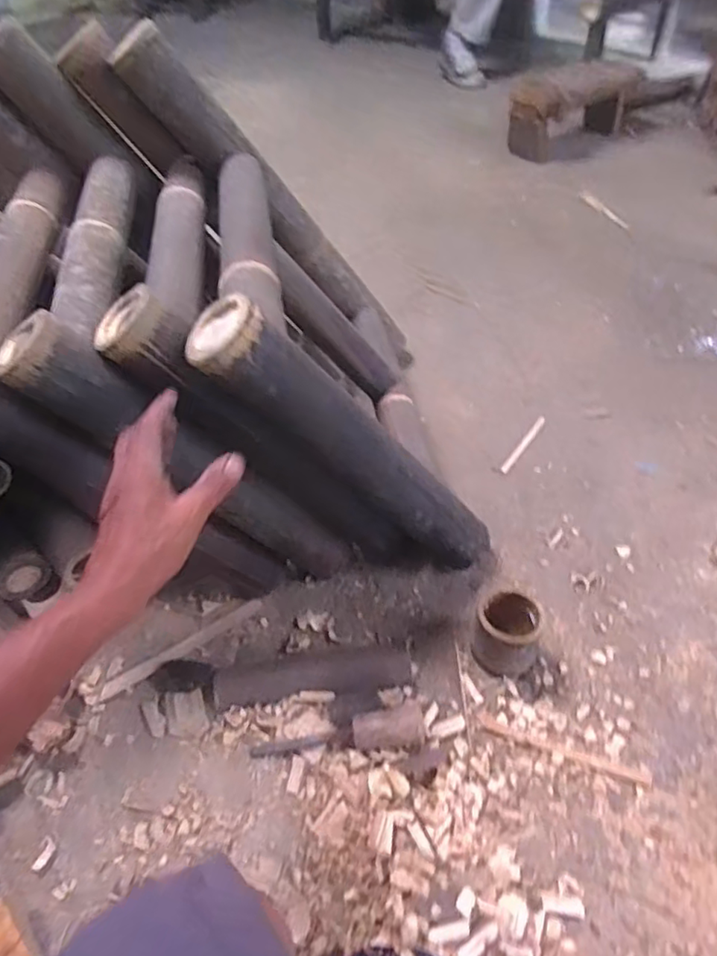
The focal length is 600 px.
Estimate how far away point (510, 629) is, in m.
0.71
